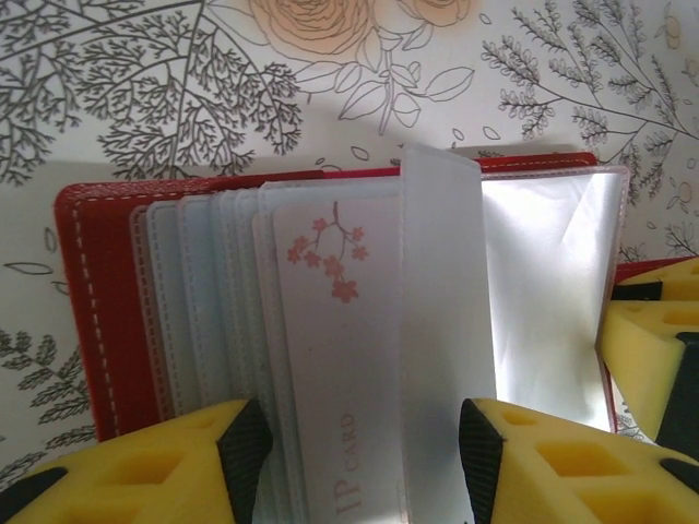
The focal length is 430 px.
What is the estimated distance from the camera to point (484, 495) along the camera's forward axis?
0.08 meters

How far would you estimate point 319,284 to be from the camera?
95 mm

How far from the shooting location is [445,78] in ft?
0.42

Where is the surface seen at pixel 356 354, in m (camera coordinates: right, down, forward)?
(0.001, 0.021, 0.100)

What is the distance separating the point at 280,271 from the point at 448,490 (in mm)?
74

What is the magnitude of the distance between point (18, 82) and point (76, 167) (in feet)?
0.06

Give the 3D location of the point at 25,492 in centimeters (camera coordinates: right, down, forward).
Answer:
(-4.5, 3.2, 5.8)

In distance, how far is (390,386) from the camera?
10.4 cm

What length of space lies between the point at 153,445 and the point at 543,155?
140 millimetres

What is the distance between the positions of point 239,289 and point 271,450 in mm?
38

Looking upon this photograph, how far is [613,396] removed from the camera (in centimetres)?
15.4

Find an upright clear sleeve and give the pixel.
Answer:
(439,306)

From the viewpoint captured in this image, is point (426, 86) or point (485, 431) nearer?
point (485, 431)

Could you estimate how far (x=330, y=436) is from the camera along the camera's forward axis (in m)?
0.10

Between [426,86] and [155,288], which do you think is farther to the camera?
[426,86]

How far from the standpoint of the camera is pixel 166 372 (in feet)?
0.30

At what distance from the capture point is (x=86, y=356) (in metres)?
0.09

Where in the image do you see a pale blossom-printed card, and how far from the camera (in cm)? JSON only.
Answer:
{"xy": [339, 328], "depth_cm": 9.8}
